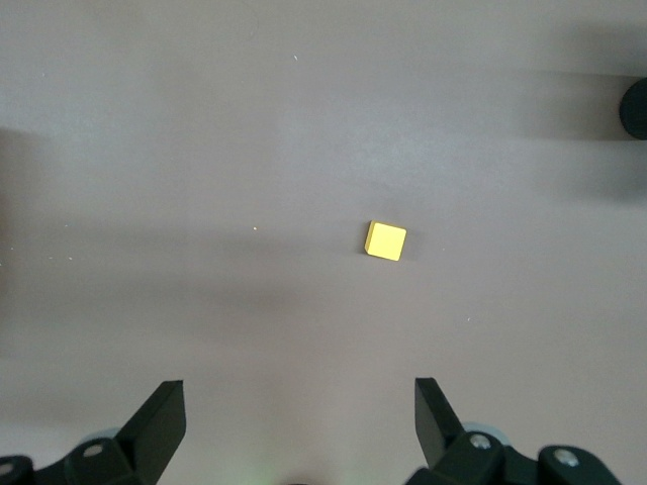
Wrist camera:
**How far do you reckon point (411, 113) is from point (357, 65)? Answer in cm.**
Around 11.2cm.

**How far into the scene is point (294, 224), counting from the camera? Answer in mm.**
Around 638mm.

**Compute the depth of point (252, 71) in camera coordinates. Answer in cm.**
Around 60.3cm.

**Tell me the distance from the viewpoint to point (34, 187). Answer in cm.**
Around 63.2cm.

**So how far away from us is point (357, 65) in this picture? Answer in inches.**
Around 23.6in.

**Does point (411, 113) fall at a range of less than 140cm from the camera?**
Yes.

